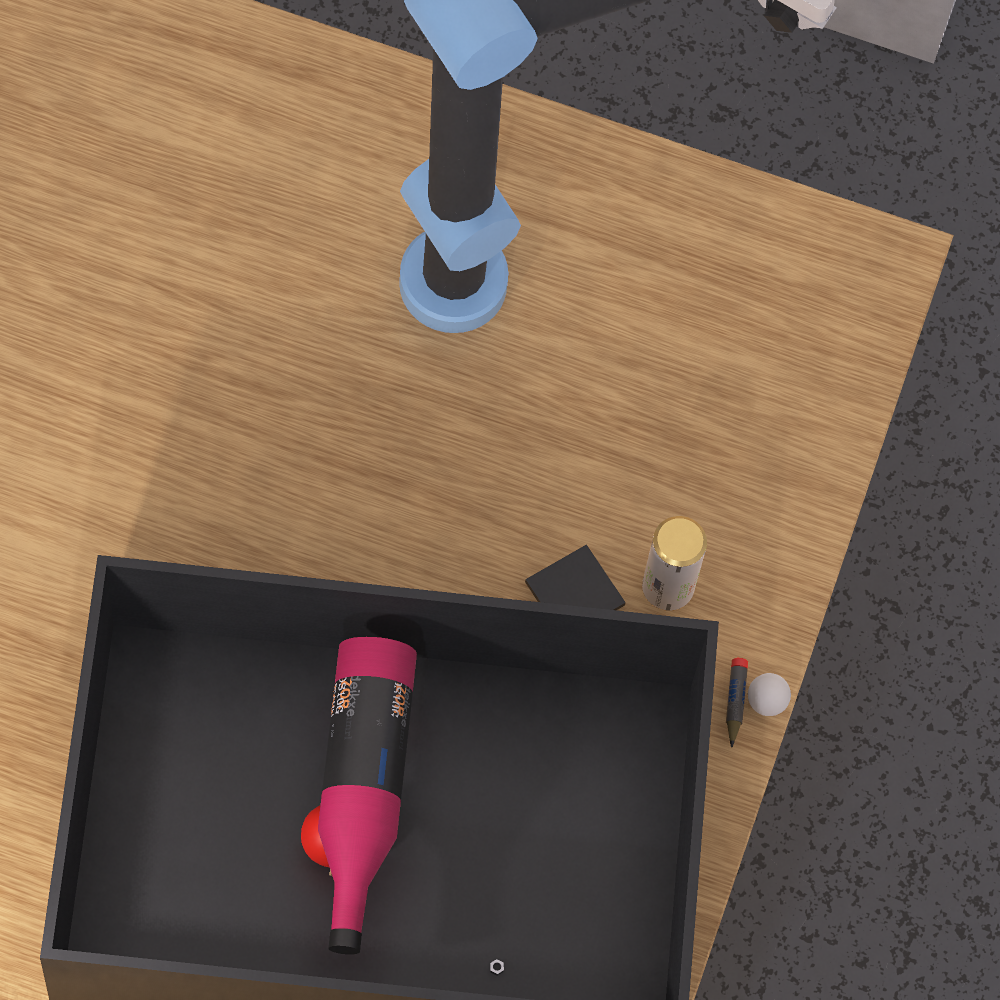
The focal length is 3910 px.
Operator: how far pixel (634, 266) from the bottle at (364, 773)
Tell me briefly.
Robot: Roughly 0.68 m in a straight line.
Operator: I need the actual distance from the marker at (736, 697) to the tile at (576, 583), not the on-screen one. Tell me briefly.
Robot: Best guess: 0.20 m.
Operator: What distance is there between the can at (674, 563) and pixel (833, 780)? Tell me briefly.
Robot: Close to 0.83 m.
